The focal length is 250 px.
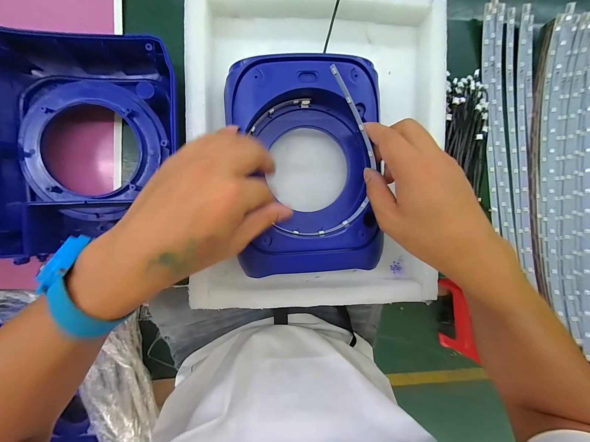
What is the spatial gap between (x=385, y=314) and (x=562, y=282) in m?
0.92

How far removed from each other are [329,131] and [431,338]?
1114 mm

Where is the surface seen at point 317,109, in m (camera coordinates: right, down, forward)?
(0.025, -0.124, 0.277)

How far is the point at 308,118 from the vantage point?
281mm

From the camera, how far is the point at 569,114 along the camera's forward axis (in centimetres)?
35.2

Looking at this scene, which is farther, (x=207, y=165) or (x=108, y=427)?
(x=108, y=427)

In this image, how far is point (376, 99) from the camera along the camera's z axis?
0.27 metres

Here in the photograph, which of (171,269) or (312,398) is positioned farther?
(312,398)

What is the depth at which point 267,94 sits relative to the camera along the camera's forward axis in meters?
0.25

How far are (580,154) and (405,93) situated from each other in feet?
0.90

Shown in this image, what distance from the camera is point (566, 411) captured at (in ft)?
0.76

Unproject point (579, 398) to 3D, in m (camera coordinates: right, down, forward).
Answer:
(0.256, 0.160, 0.225)

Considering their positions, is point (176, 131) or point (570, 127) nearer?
point (176, 131)

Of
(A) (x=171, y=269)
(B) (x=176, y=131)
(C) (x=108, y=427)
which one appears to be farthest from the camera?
(C) (x=108, y=427)

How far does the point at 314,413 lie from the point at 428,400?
0.76m

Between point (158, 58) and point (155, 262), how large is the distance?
0.23 meters

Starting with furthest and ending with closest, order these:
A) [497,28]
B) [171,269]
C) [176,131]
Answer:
[497,28] > [176,131] > [171,269]

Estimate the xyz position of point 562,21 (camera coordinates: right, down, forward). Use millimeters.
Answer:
(358, -267, 334)

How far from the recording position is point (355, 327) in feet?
1.53

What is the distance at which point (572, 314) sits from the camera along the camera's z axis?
34.3 centimetres

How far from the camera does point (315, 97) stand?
27.1 cm

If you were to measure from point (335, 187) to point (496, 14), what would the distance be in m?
0.32

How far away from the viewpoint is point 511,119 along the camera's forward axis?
0.35 m
